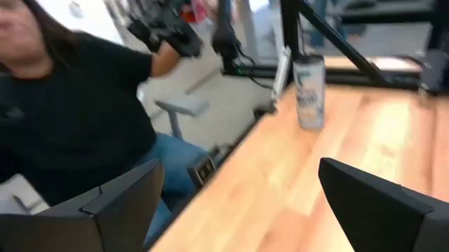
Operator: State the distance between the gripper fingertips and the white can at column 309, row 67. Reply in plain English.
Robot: I estimate 37.2 cm.
